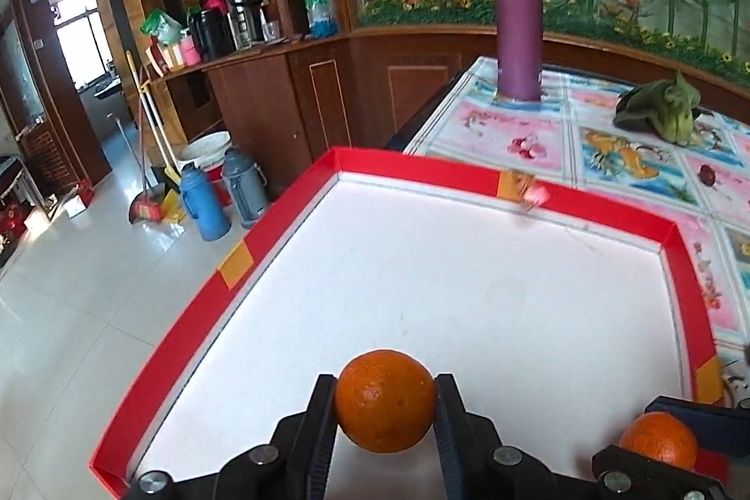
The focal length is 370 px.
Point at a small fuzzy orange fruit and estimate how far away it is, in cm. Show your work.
Position in the image: (385, 392)
Endpoints: (384, 349), (384, 452)
Size in the image = 452 - 349 = 103 px
Physical size ≈ 3.1 cm
Depth = focal length * physical size / size in the image = 370 * 3.1 / 103 = 11.1 cm
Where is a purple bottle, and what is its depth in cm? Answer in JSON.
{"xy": [512, 62], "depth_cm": 39.3}
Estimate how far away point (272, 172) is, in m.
1.56
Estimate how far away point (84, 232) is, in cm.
190.8
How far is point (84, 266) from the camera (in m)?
1.63
